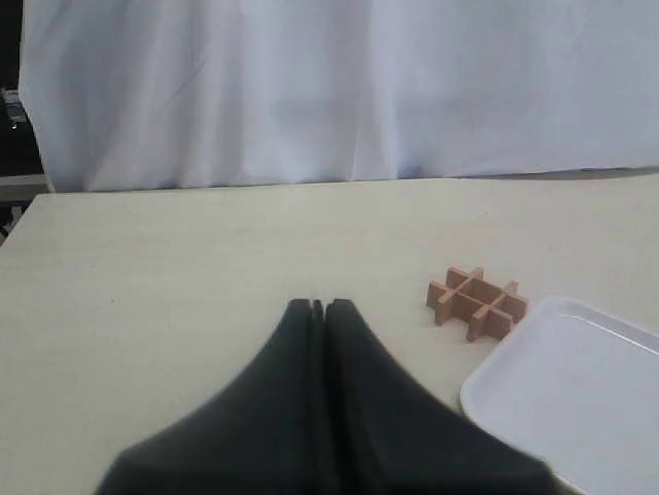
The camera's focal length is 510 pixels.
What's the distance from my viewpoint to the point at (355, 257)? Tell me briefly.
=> Depth: 0.529 m.
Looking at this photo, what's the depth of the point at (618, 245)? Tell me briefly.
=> About 0.566 m.
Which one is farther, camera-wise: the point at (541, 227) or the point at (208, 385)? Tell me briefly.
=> The point at (541, 227), by depth.
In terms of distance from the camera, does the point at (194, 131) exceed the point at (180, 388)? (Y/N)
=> Y
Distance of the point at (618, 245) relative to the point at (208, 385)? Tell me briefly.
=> Somewhere around 0.461 m.
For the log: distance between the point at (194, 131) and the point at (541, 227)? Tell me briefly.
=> Around 0.429 m, point to point.
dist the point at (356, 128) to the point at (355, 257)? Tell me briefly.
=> Straight line: 0.201 m.
